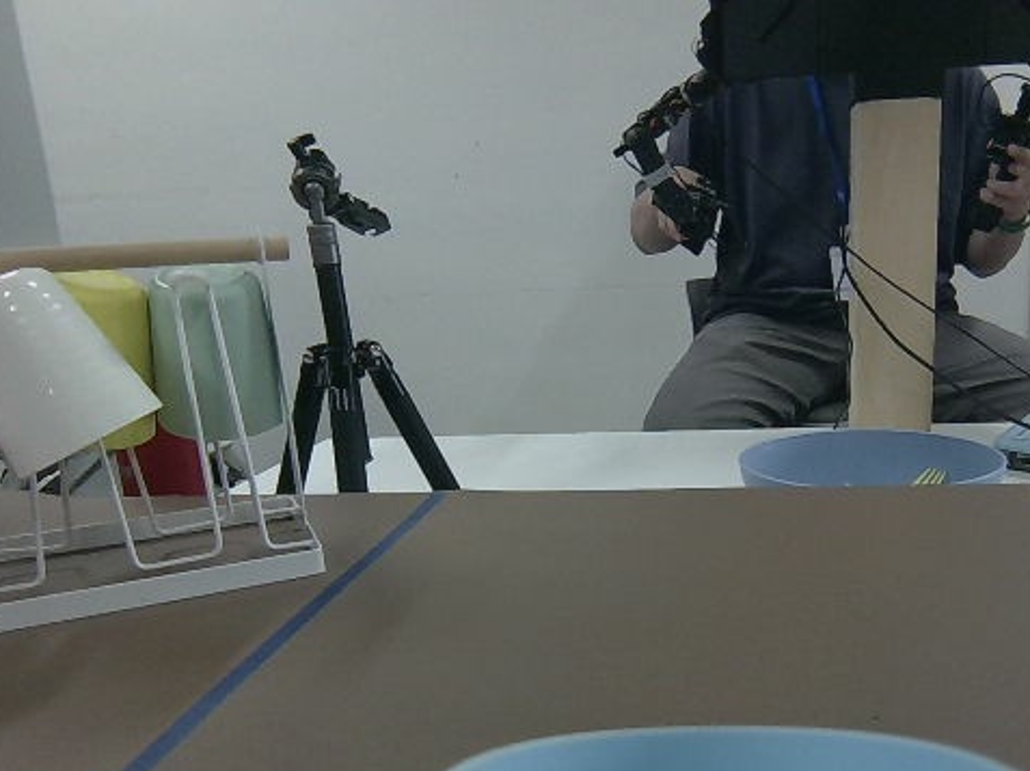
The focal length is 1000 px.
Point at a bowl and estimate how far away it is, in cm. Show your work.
Location: (836, 454)
Edge pixels: (739, 459), (1002, 455)
Size in pixels = √((1002 − 739)² + (459 − 455)²) = 263 px
Actual size ≈ 19.9 cm
Depth = focal length × actual size ÷ size in pixels = 1000 × 19.9 ÷ 263 = 75.7 cm
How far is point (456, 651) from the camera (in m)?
0.44
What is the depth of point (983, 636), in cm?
42.8
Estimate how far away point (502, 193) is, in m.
2.41
